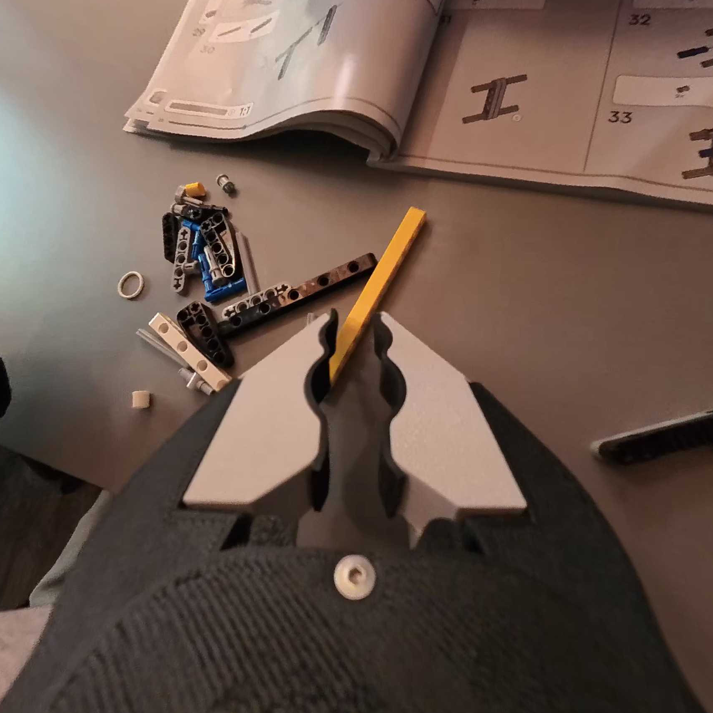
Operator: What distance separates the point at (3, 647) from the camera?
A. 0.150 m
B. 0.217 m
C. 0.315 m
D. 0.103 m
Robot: D. 0.103 m
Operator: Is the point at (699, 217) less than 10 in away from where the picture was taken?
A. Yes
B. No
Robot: A. Yes
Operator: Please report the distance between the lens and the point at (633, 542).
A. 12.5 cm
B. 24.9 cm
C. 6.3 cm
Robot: A. 12.5 cm
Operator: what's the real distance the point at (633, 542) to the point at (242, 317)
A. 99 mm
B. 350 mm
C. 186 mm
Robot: C. 186 mm
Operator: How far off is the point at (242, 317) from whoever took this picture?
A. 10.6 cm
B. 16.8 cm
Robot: B. 16.8 cm
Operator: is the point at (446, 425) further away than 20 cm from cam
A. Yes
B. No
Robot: B. No
